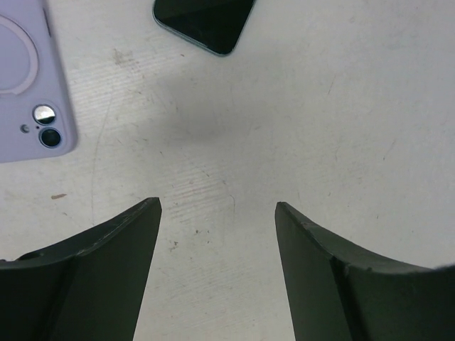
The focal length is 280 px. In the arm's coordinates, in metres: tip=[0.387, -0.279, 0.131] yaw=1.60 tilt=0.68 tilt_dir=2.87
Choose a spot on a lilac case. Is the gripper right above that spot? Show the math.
Lilac case: pixel (32, 77)
Where the gripper would land: (194, 163)
Error right in the picture ≈ -0.119 m
Error up in the picture ≈ 0.072 m
Picture right, in the arm's axes = (cos(yaw), sin(yaw)) = (cos(1.60), sin(1.60)) = (-0.029, 1.000)
Picture up, in the arm's axes = (-sin(yaw), cos(yaw)) = (-1.000, -0.029)
Move = error right × picture right + error up × picture up = -0.119 × (-0.029, 1.000) + 0.072 × (-1.000, -0.029) = (-0.069, -0.121) m
Target = tip + move = (0.387, -0.279) + (-0.069, -0.121) = (0.318, -0.400) m
Length of the move = √((-0.069)² + (-0.121)²) = 0.139 m
Lined up (within 0.02 m)? 0.139 ≥ 0.02, so no
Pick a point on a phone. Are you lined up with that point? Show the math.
Phone: pixel (212, 24)
Where the gripper would land: (194, 163)
Error right in the picture ≈ 0.016 m
Error up in the picture ≈ 0.115 m
Picture right, in the arm's axes = (cos(yaw), sin(yaw)) = (cos(1.60), sin(1.60)) = (-0.029, 1.000)
Picture up, in the arm's axes = (-sin(yaw), cos(yaw)) = (-1.000, -0.029)
Move = error right × picture right + error up × picture up = 0.016 × (-0.029, 1.000) + 0.115 × (-1.000, -0.029) = (-0.115, 0.013) m
Target = tip + move = (0.387, -0.279) + (-0.115, 0.013) = (0.272, -0.266) m
Length of the move = √((-0.115)² + 0.013²) = 0.116 m
Lined up (within 0.02 m)? 0.116 ≥ 0.02, so no
